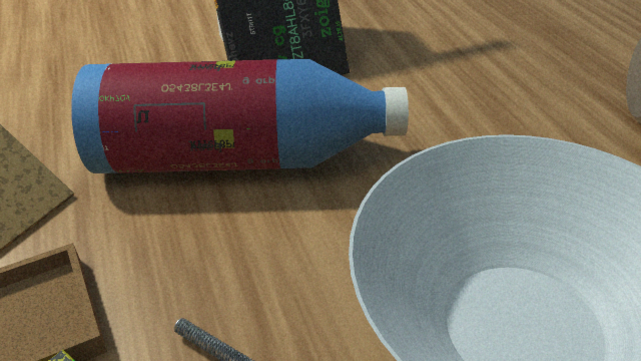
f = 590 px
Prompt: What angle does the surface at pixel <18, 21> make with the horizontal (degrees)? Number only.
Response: 0

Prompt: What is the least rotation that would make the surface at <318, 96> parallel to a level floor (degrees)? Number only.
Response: 45

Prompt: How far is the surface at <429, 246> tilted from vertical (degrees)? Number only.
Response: 44

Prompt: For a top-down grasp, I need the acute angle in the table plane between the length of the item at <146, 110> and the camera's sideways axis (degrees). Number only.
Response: 2

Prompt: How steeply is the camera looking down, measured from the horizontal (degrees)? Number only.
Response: 42

